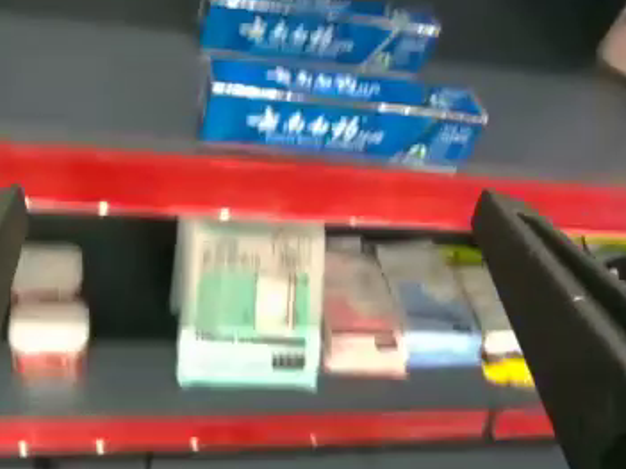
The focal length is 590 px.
If you measured straight from the blue boxes at (341,106) to the surface at (279,115) with a ruler, what would you get? I need it in centimetres. Roughly is fine. Use a full sentence.
The distance separating the blue boxes at (341,106) and the surface at (279,115) is roughly 4 centimetres.
For this photo, is the surface at (355,147) or the surface at (172,398) closer to the camera? Use a full sentence.
Weighing the surface at (355,147) against the surface at (172,398) for camera distance, the nearer is the surface at (355,147).
Check the photo: how much farther is the surface at (314,261) than the surface at (86,115)? I need it in centimetres. Roughly is fine. Use a full sentence.
Behind the surface at (86,115), at a greater camera distance, sits the surface at (314,261), by 37 centimetres.
When you look at this photo, can you tell me which of the two, the surface at (279,115) or the surface at (580,423), is positioned farther away from the camera that took it? Use a full sentence.
Of the pair the surface at (279,115) and the surface at (580,423), the one farther out is the surface at (279,115).
The surface at (91,170) is how far from the camera? I need it in centimetres. Roughly is fine. Use a full sentence.
The estimated depth of the surface at (91,170) from the camera is 33 centimetres.
For the log: distance between the surface at (314,261) and the surface at (86,115)? I need it in centimetres. Roughly is fine. Use a full sentence.
A string stretched from the surface at (314,261) to the surface at (86,115) would measure 41 centimetres.
How far is the blue boxes at (341,106) from me, looking through this camera? I need it in centimetres. Roughly is fine. Use a full sentence.
From the lens, the blue boxes at (341,106) is about 35 centimetres away.
